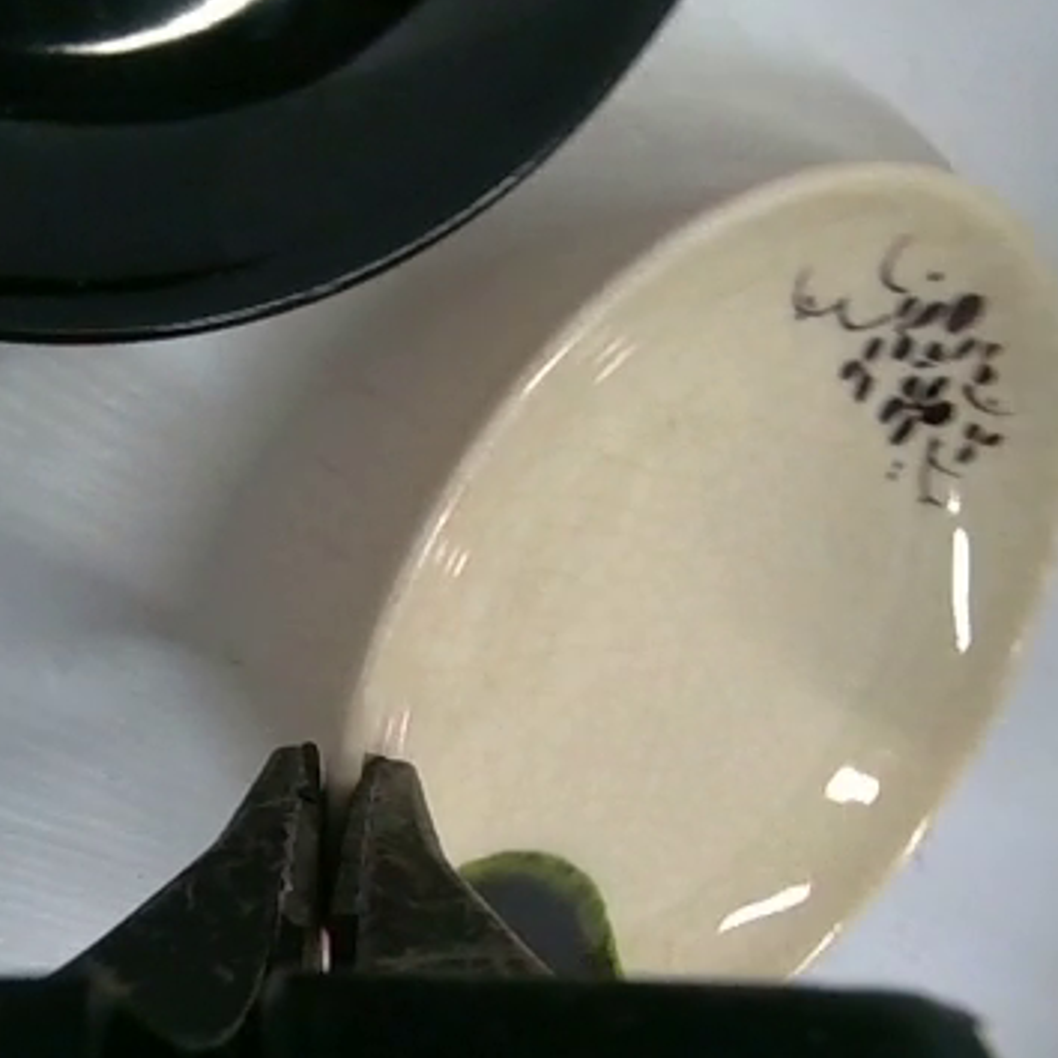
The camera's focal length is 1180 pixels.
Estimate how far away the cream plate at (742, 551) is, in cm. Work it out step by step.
Real size ~ 12.1 cm
Edge pixels: (548, 877), (975, 192)
Size in the image = sqrt((975 - 548)**2 + (877 - 192)**2) = 807 px
Distance = focal length * real size / size in the image = 1180 * 12.1 / 807 = 17.7 cm
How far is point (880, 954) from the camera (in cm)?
27.0
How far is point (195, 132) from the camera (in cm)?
12.1
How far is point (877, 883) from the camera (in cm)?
22.8
